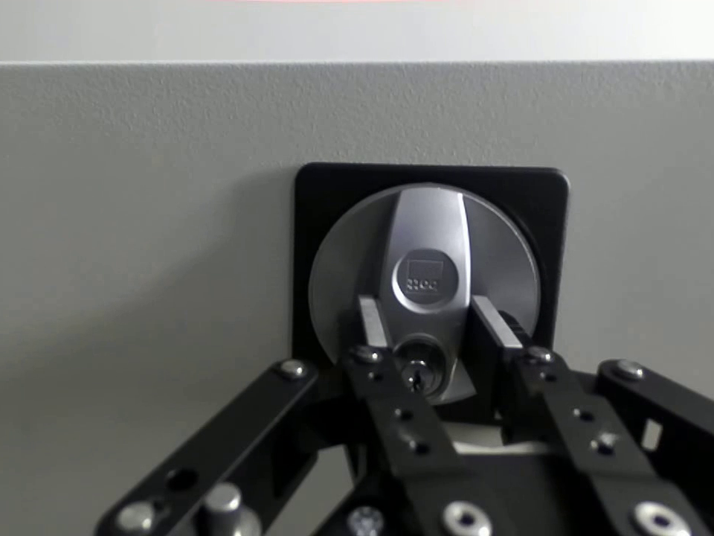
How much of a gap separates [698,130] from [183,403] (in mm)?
224

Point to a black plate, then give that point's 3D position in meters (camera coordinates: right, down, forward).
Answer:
[330, 182], at (-0.010, -0.031, 0.186)

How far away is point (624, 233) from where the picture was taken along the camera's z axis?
198mm

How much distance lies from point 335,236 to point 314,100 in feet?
0.178

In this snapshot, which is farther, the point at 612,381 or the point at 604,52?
the point at 604,52

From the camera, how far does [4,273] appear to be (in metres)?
0.207

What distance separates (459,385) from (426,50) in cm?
30.9

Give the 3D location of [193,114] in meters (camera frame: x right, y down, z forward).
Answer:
(-0.064, -0.060, 0.194)

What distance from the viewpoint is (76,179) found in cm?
20.0

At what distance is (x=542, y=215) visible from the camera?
18.4 centimetres

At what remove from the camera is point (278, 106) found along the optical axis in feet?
0.631

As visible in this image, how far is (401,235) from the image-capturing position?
0.562ft

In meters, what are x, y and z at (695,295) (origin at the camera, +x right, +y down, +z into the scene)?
(0.128, 0.011, 0.202)

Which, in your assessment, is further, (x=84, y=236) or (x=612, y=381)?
(x=84, y=236)

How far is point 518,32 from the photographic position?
399mm

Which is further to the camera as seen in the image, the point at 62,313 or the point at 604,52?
the point at 604,52

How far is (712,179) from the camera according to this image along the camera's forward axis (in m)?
0.195
